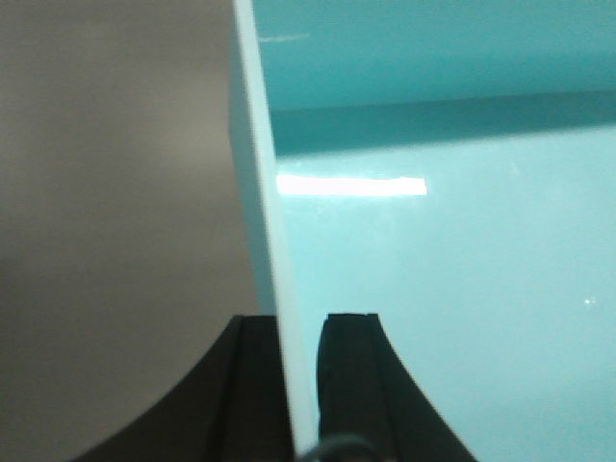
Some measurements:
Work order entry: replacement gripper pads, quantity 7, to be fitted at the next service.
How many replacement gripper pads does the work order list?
The work order lists 7 replacement gripper pads.
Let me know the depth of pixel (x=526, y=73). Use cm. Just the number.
23.2
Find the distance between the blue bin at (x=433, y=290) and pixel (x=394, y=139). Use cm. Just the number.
7.1
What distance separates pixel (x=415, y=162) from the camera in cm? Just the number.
22.2
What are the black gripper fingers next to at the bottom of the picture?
The rim of a teal container
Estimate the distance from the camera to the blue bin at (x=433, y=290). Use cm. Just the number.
20.4
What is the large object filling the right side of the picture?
It is a smooth, shiny teal container, seen close up.
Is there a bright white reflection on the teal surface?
Yes, there is
